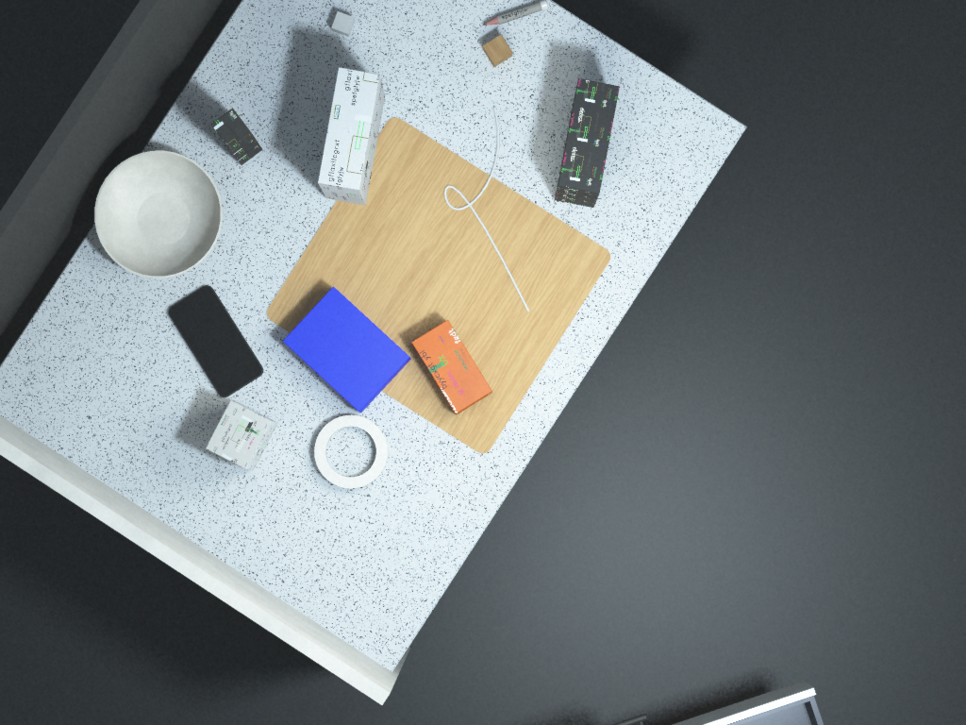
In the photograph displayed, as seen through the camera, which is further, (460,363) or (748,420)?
(748,420)

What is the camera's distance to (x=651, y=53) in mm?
4549

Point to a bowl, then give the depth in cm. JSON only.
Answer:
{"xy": [158, 214], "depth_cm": 386.9}

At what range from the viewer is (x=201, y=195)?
3.855 metres

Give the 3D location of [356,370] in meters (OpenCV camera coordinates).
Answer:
(-0.187, 0.012, 3.798)

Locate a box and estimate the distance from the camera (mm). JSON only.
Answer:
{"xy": [237, 136], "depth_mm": 3688}

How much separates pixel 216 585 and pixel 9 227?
57.0 centimetres

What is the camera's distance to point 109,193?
12.579ft

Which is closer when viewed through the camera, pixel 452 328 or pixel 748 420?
pixel 452 328

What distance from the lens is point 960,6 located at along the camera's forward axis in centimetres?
455.3

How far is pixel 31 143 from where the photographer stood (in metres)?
4.543

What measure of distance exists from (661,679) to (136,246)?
1.277 meters

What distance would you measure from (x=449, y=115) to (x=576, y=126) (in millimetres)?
270

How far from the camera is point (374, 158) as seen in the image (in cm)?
387.2

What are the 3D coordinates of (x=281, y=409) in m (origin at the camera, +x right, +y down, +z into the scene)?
(-0.302, 0.070, 3.860)

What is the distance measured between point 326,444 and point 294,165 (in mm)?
423

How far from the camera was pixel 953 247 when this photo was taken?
453.3 cm

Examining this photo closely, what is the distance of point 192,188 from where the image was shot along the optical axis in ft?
12.661

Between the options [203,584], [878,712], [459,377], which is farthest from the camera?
[878,712]
